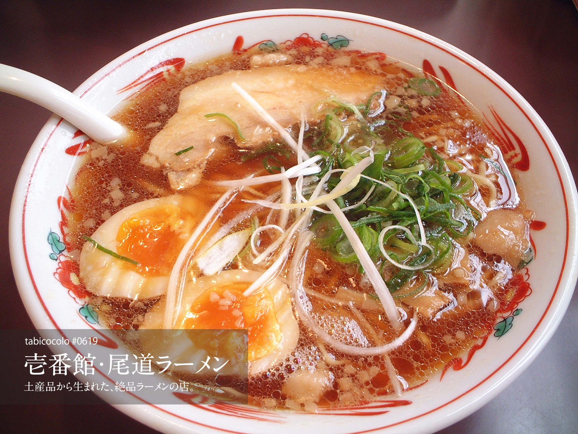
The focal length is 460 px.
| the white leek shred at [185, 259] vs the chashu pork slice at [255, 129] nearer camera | white leek shred |
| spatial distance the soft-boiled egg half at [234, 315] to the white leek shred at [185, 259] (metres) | 0.029 |
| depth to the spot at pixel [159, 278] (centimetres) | 16.1 |
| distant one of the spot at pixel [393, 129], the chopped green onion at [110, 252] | spot at pixel [393, 129] |
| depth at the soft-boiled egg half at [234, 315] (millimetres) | 154 |
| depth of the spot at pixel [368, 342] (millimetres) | 157 |
